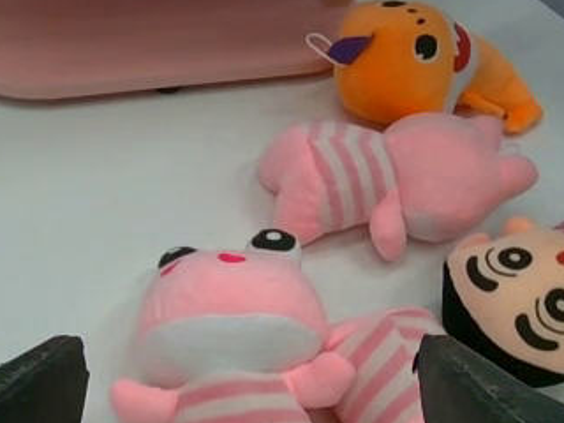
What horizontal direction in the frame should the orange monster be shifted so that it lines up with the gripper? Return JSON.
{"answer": "left"}
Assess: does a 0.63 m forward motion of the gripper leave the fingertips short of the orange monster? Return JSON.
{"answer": false}
